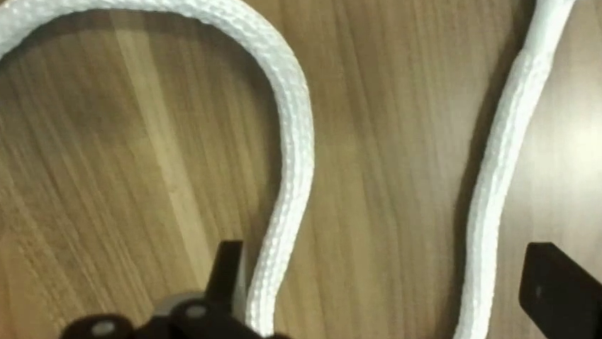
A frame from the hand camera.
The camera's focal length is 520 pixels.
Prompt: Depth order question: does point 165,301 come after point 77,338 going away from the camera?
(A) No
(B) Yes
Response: B

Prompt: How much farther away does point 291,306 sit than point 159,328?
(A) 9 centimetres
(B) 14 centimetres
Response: B

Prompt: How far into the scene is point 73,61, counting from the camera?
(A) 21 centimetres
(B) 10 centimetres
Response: A

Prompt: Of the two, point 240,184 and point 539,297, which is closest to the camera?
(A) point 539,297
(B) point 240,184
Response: A

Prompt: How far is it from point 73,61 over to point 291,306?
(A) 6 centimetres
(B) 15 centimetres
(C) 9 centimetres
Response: B

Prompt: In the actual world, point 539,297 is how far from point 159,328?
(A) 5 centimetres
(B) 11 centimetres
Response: B

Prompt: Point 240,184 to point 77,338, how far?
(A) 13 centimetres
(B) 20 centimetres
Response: A

